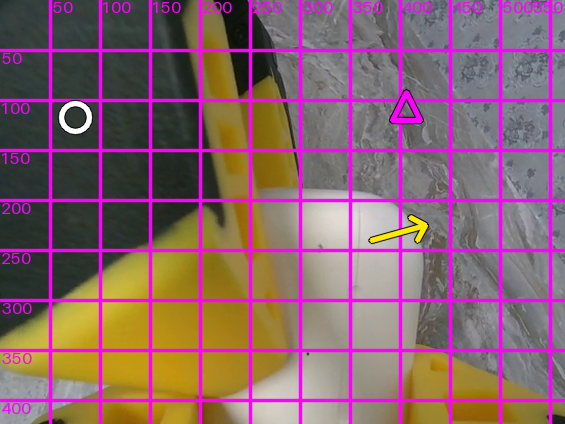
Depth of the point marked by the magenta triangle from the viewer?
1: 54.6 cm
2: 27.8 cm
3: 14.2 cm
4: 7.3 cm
1
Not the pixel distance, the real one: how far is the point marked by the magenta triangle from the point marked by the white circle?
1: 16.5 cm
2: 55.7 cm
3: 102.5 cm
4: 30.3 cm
2
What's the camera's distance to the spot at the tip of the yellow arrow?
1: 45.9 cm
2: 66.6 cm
1
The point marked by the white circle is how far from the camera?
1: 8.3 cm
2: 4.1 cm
2
